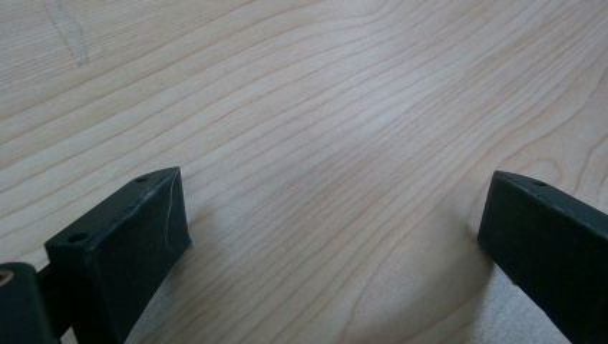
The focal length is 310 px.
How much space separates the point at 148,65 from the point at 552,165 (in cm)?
15.9

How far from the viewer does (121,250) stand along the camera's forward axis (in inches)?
2.42

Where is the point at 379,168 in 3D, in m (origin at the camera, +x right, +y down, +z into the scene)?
(0.026, -0.001, 0.109)

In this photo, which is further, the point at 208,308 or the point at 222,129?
the point at 222,129

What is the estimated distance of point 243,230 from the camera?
0.328 feet

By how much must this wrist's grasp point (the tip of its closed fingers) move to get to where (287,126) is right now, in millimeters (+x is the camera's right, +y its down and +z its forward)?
(-16, -24, 2)

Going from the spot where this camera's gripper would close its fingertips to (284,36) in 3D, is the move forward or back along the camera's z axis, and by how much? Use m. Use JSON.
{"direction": "forward", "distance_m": 0.020}

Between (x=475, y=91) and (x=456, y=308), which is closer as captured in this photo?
(x=456, y=308)

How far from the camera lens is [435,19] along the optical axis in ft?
0.453

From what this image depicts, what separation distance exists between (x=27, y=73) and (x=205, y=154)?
85 mm

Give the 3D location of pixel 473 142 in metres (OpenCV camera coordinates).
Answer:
(0.062, -0.011, 0.113)

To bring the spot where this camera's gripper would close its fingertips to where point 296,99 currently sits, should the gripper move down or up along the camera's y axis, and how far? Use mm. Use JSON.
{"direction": "up", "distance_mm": 36}

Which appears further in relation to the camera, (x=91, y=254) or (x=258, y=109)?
(x=258, y=109)

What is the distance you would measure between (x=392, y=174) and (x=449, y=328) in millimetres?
49

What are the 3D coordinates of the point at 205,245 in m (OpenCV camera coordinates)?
(-0.031, 0.023, 0.098)

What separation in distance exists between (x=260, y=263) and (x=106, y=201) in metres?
0.046

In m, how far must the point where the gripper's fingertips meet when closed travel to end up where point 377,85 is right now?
0.047

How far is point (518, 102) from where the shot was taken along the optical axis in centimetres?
12.0

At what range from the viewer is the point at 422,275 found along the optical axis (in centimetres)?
9.4

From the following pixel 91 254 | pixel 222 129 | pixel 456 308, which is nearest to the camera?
pixel 91 254

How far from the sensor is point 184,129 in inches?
4.53

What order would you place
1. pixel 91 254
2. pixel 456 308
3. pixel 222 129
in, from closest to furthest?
1. pixel 91 254
2. pixel 456 308
3. pixel 222 129

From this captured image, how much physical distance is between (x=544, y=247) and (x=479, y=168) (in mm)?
45

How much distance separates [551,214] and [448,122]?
58 millimetres

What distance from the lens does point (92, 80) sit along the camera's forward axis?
124 millimetres

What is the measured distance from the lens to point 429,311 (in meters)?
0.090

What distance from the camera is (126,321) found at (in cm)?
6.3
